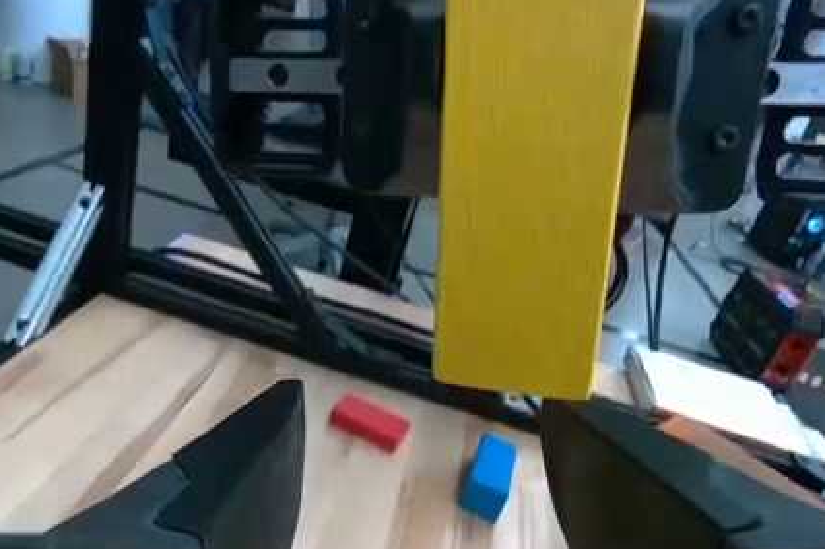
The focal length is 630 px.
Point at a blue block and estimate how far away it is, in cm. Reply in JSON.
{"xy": [490, 476], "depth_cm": 46.2}
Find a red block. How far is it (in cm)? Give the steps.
Location: (367, 421)
Endpoints: (335, 405), (403, 438)
Size in pixels = sqrt((403 - 335)^2 + (438 - 405)^2) = 76 px
Real size: about 6.2 cm
Distance = focal length * real size / size in pixels = 630 * 6.2 / 76 = 51.4 cm
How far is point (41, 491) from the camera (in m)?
0.391
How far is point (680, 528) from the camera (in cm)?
6.7
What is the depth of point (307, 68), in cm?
16.9
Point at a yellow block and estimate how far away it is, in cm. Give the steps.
Location: (544, 4)
Endpoints: (440, 167), (619, 174)
Size in pixels = sqrt((619 - 440)^2 + (174 - 167)^2) = 179 px
Real size: about 2.5 cm
Distance = focal length * real size / size in pixels = 630 * 2.5 / 179 = 8.8 cm
